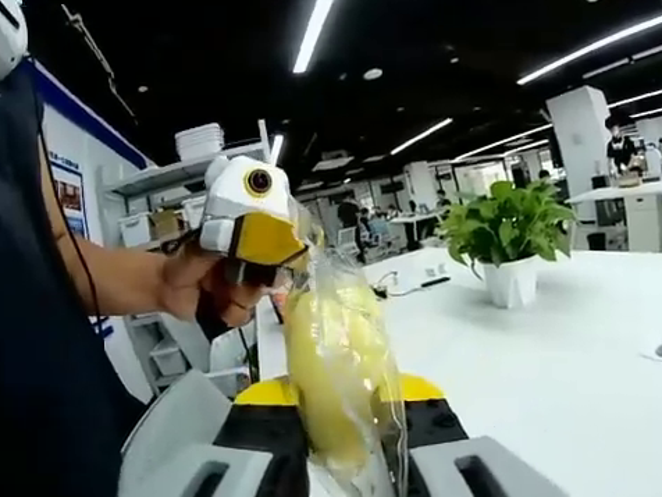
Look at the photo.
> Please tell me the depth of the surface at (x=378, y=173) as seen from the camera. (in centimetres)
601.8 cm.
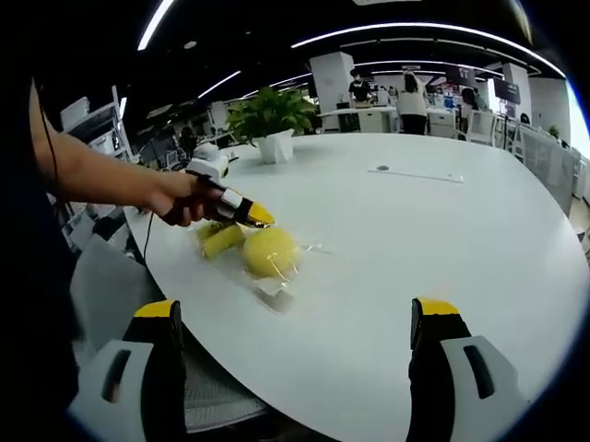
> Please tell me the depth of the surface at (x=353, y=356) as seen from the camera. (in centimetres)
16.0 cm.
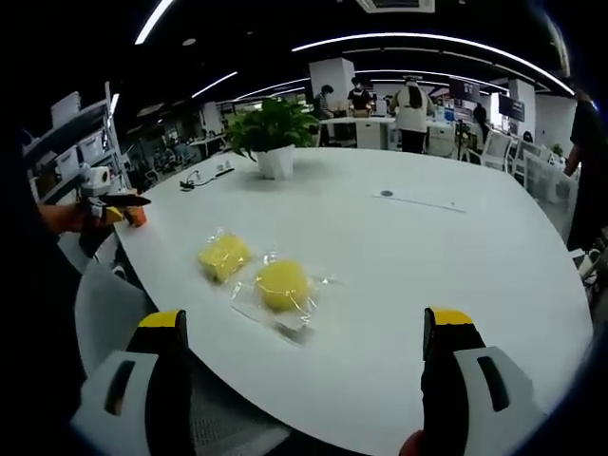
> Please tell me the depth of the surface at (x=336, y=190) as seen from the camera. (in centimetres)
63.4 cm.
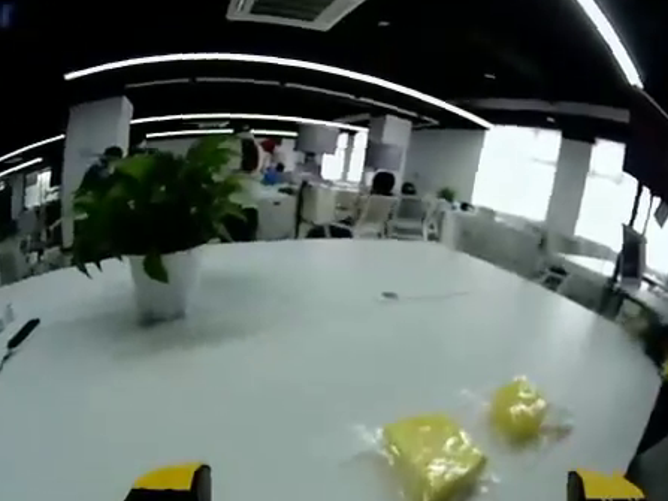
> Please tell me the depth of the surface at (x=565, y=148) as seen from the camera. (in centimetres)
391.2 cm.
